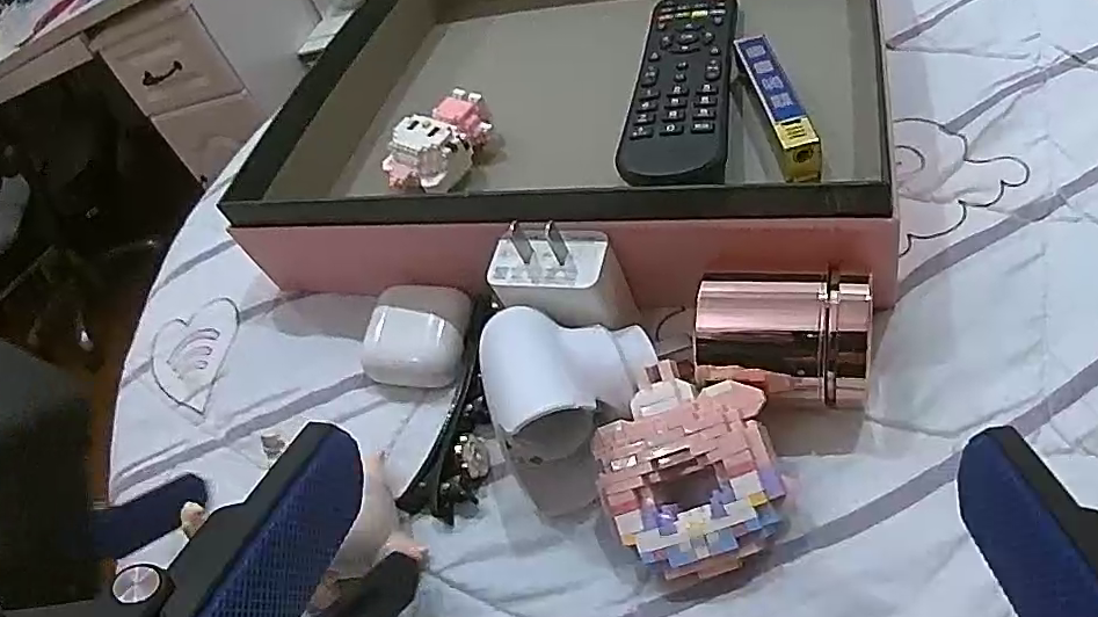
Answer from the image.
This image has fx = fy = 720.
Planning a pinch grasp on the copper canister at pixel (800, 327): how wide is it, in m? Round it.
0.05 m.
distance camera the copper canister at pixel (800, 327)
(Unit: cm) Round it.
20 cm.
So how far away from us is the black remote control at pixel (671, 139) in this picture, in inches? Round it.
11 in.
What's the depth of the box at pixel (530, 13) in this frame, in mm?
423 mm.
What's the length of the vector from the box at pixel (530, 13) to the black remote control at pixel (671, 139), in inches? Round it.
7 in.
